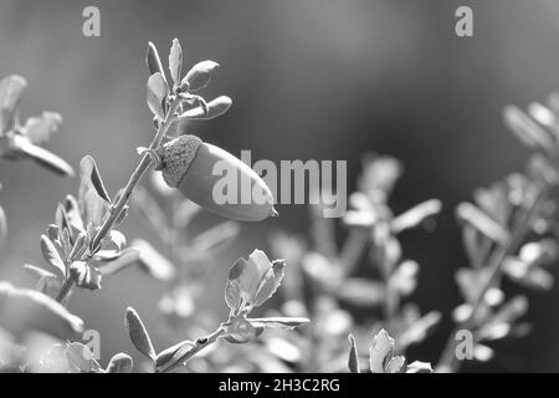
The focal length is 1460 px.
- What is the distance between the camera and the sunlit leaf at <92, 193>?
- 31 cm
- At what distance from the camera does the acorn appear?
- 30 cm
- What's the camera's distance to the stem at <126, 195>?
- 28 cm
- Kindly provide the distance between the stem at <126, 195> and the sunlit leaf at <92, 193>.
- 3 cm
